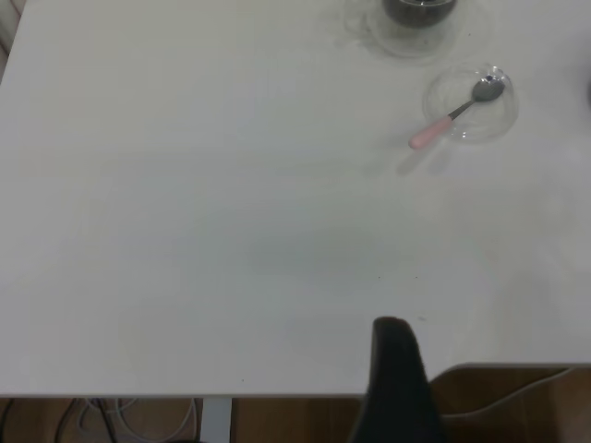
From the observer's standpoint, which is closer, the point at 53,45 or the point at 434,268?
the point at 434,268

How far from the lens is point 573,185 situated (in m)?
0.523

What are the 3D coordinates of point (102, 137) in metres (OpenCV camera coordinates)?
(-0.195, -0.089, 0.558)

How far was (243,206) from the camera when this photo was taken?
52.5 cm

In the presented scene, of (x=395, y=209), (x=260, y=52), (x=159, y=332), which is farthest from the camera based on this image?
(x=260, y=52)

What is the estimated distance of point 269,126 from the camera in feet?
1.835

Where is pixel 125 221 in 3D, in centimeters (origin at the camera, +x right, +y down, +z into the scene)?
(-16.2, -0.6, 52.1)

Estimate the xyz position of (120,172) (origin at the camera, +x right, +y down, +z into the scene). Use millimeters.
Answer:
(-173, -53, 542)

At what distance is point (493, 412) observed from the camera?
3.641 ft

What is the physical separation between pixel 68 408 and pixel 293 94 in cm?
90.8

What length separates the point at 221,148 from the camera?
1.806 ft

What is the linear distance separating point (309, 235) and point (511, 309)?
7.18 inches

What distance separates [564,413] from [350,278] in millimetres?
831

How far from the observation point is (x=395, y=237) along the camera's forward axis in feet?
1.667

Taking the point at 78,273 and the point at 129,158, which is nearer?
the point at 78,273

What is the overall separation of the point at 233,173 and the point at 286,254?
97 mm

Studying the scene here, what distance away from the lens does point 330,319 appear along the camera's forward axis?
1.573ft

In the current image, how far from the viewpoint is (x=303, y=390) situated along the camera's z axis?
458mm

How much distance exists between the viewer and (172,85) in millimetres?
582

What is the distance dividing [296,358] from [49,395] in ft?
0.664

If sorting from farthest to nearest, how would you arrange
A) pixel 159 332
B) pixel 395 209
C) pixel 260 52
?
pixel 260 52 → pixel 395 209 → pixel 159 332

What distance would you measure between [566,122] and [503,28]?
12.7 cm

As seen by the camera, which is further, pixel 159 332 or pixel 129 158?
pixel 129 158
